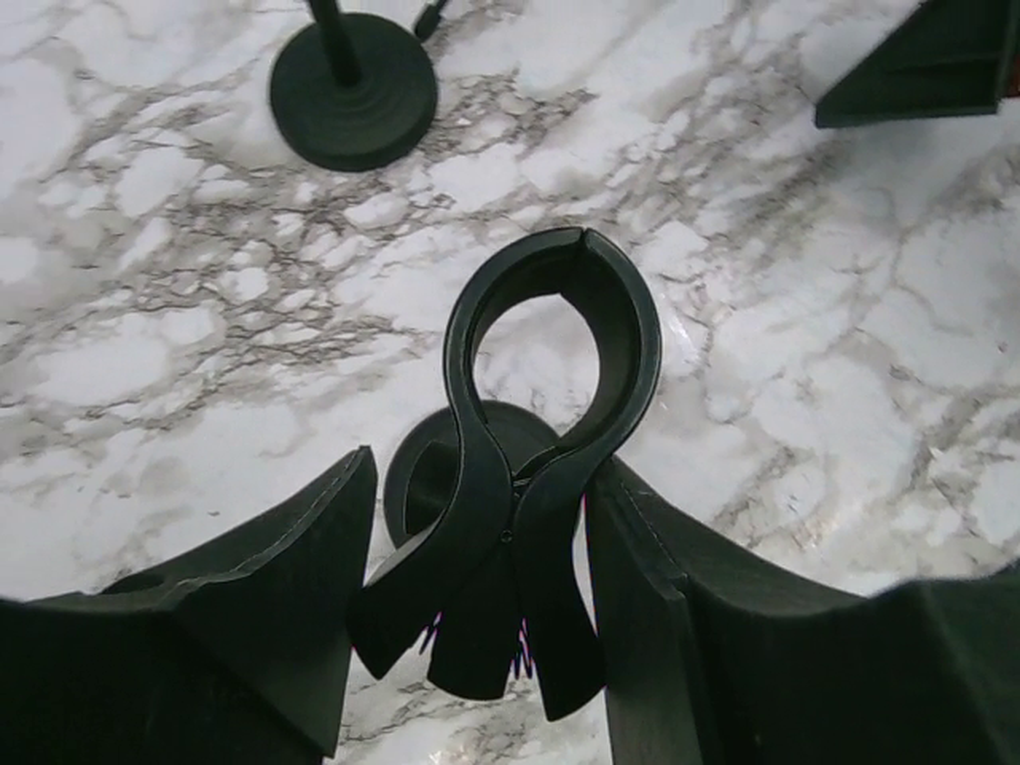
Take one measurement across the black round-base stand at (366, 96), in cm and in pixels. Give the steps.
Actual size ≈ 10.8 cm
Opposite edges: (274, 64), (432, 120)
Size in pixels = √((432 - 274)² + (120 - 64)²) = 168 px
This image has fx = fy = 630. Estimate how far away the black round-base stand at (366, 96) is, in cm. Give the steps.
Distance from the camera = focal length × actual size / size in pixels = 630 × 10.8 / 168 = 40.5 cm
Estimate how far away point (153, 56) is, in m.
0.416
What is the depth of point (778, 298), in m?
0.388
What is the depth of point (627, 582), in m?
0.103
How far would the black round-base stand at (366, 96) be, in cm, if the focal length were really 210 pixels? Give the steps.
Distance from the camera = focal length × actual size / size in pixels = 210 × 10.8 / 168 = 13.5 cm
